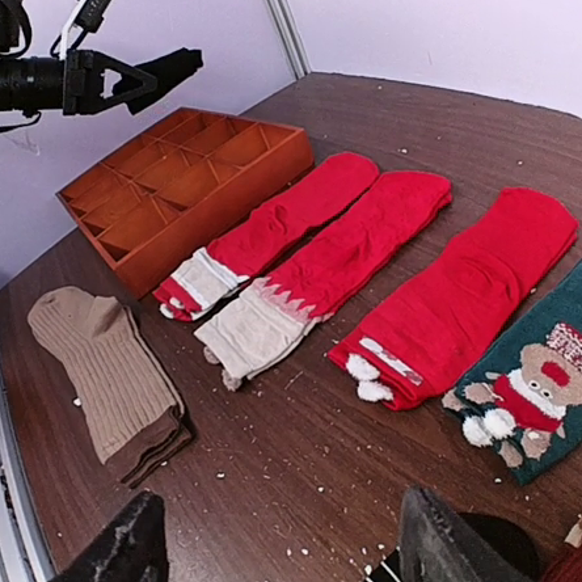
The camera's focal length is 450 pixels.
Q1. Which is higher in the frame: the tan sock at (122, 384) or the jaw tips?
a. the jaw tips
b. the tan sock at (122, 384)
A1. b. the tan sock at (122, 384)

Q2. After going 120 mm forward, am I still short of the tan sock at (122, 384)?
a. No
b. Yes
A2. b. Yes

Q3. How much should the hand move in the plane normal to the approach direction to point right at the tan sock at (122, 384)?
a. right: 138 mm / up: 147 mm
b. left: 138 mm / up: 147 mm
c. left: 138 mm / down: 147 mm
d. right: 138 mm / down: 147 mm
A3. c. left: 138 mm / down: 147 mm

